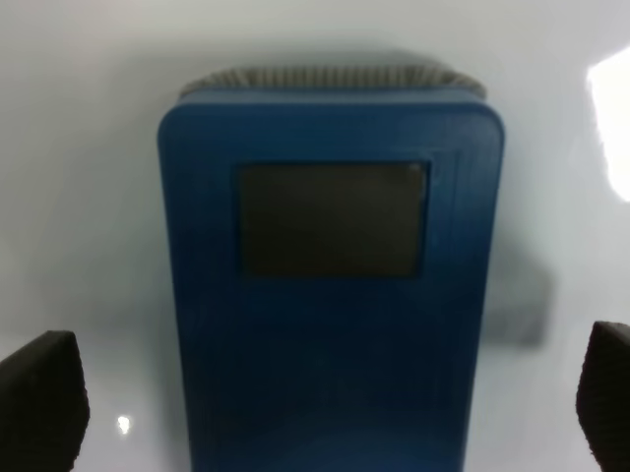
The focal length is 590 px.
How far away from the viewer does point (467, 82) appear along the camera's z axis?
0.11 metres

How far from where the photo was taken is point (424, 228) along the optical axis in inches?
3.97

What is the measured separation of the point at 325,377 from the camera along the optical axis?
112mm

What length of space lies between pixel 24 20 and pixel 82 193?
0.118 feet

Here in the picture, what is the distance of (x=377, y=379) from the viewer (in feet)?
0.37

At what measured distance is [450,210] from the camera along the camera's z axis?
0.10m

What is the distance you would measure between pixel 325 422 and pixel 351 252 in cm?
3.6

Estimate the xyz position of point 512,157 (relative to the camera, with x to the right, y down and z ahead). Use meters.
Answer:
(0.039, -0.016, 0.117)

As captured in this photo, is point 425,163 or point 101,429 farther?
point 101,429

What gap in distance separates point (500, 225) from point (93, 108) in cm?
8.7

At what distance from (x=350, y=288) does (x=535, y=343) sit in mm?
49

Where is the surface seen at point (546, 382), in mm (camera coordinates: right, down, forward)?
(51, 31, 132)

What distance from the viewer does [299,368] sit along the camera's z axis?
0.366ft

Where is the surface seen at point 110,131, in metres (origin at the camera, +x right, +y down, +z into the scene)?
(-0.042, -0.023, 0.125)

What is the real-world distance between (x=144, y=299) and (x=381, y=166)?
0.227 ft

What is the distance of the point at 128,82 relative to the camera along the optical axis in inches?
4.75

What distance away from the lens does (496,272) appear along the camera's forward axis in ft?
0.41

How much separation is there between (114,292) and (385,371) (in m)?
0.07

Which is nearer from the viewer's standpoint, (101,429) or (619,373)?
(619,373)

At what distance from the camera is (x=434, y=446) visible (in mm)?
116
